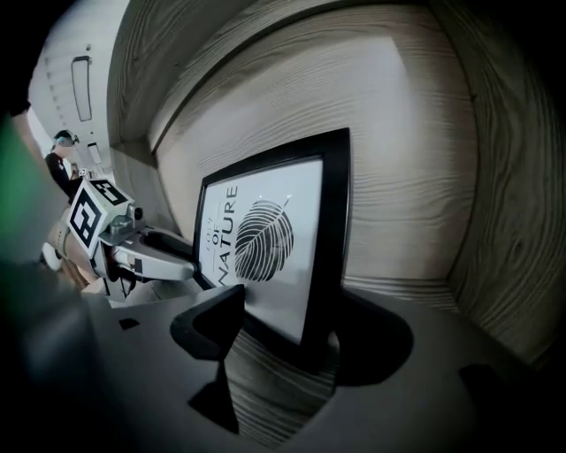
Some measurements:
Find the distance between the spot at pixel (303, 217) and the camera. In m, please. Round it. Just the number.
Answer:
0.09
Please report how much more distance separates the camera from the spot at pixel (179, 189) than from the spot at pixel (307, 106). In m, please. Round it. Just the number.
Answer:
0.18
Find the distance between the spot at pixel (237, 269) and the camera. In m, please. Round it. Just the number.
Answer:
0.12
